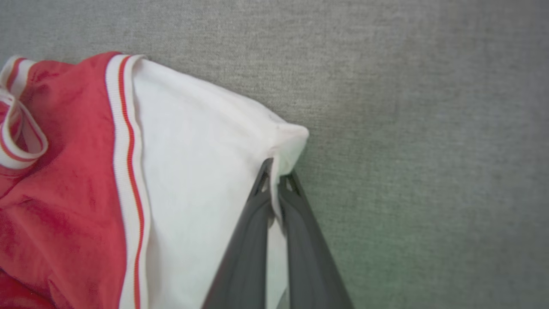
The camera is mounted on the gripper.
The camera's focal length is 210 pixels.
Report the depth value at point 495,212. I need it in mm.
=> 88 mm
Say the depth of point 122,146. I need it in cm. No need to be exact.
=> 12 cm
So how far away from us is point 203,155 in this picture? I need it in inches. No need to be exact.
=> 4 in
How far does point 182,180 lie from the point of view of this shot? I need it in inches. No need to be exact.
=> 5 in
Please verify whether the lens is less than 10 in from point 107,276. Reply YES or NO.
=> YES
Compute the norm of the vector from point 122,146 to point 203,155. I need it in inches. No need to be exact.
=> 2 in
